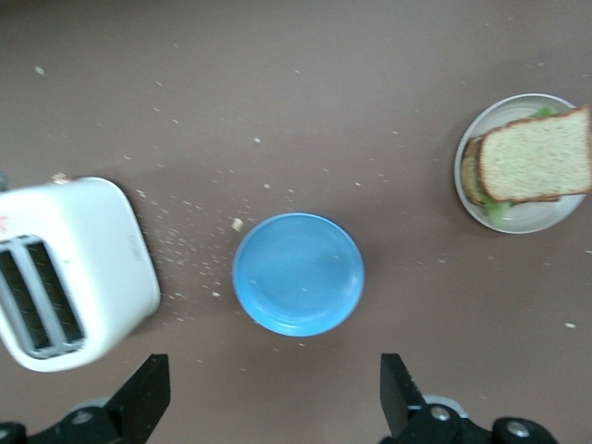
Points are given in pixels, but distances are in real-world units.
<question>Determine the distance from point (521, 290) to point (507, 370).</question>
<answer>Close to 14.1 centimetres.</answer>
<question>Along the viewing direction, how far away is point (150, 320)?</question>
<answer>59.1 centimetres, roughly.</answer>
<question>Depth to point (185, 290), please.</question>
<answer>Estimated at 57.9 centimetres.</answer>
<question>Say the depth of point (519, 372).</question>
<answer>The camera is 59.5 centimetres from point (519, 372).</answer>
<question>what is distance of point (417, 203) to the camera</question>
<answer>Looks like 54.4 centimetres.</answer>
